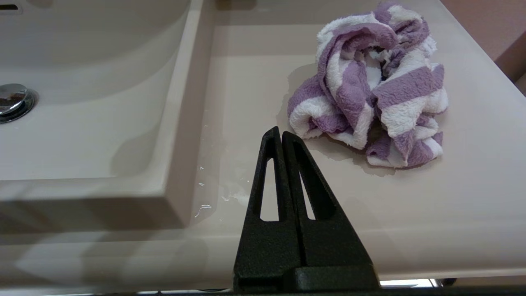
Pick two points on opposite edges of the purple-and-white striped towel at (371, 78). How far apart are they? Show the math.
Physical size ≈ 13.5 cm
Edge pixels: (316, 57), (446, 108)
Size in the image = √((446 − 316)² + (108 − 57)²) = 140 px
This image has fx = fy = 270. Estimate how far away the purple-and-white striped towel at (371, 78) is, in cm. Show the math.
Distance from the camera = focal length × physical size ÷ size in the image = 270 × 13.5 ÷ 140 = 26.0 cm
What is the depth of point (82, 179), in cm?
18.0
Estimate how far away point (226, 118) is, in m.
0.29
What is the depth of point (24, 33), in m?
0.40
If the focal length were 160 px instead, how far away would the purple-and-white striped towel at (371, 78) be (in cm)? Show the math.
Distance from the camera = focal length × physical size ÷ size in the image = 160 × 13.5 ÷ 140 = 15.4 cm
